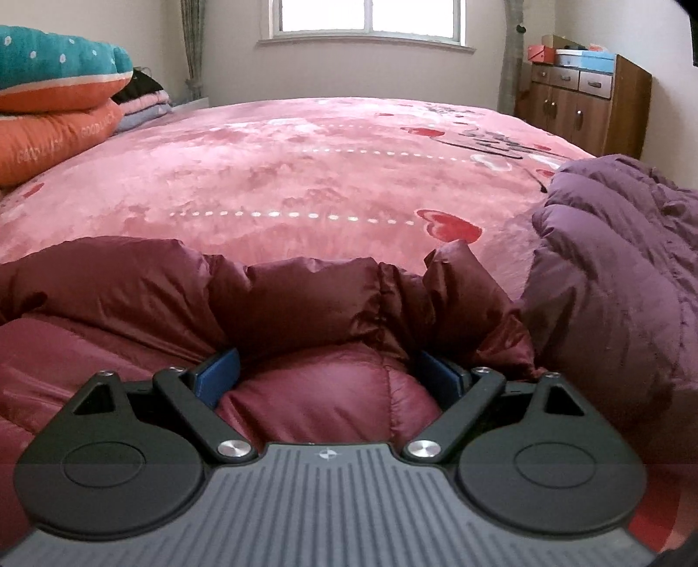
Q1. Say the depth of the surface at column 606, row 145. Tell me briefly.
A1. The z-distance from the camera to the surface at column 606, row 145 is 1.20 meters.

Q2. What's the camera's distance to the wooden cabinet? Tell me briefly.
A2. Relative to the camera, the wooden cabinet sits at a depth of 1.12 meters.

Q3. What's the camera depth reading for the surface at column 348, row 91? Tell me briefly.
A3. The depth of the surface at column 348, row 91 is 2.05 meters.

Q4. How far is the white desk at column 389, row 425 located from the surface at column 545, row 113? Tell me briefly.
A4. I don't see any white desk in this image.

